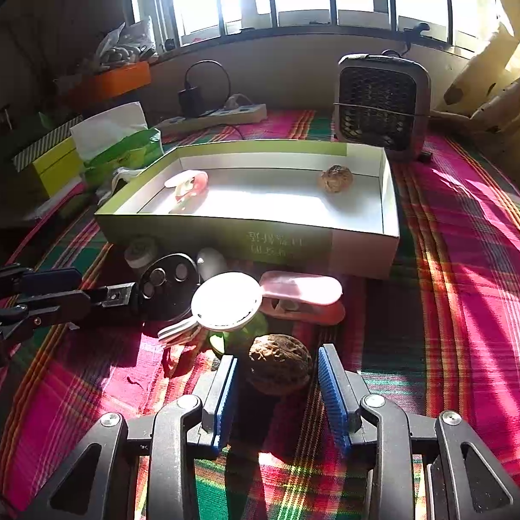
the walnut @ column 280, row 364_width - 2.6 centimeters
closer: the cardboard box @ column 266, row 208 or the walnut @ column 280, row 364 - The walnut
